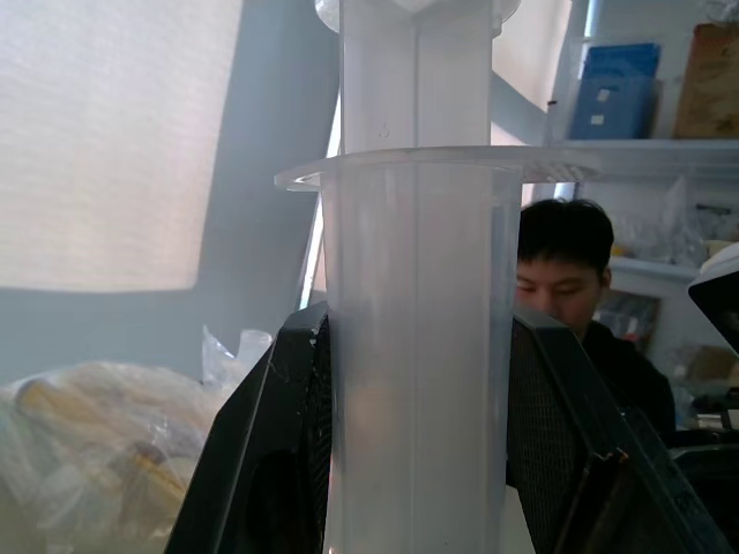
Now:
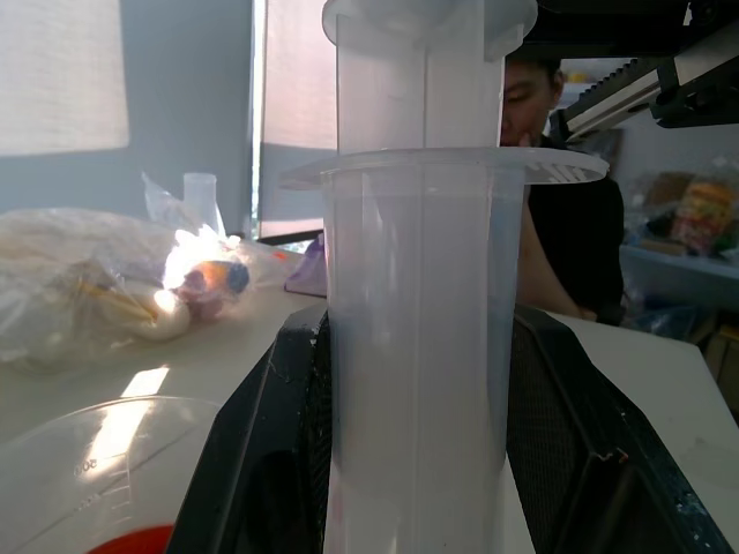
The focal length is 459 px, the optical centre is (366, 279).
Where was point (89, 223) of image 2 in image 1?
[149, 382]
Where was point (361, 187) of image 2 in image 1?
moved
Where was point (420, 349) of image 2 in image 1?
moved
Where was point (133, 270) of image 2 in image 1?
[185, 446]
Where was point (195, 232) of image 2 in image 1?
hidden
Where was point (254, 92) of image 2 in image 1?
[312, 245]
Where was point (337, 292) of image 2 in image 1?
moved
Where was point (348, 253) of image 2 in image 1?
moved
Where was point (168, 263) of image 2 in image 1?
hidden
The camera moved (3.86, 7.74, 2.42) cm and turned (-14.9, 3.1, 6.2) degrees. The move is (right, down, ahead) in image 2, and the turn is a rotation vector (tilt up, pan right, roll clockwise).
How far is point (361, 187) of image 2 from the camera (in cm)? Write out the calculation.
Same point in image 1: it moved, so can't triangulate
Estimated depth ~ 7.7 cm
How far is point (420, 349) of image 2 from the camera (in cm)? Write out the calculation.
Same point in image 1: it moved, so can't triangulate
Estimated depth ~ 7.9 cm
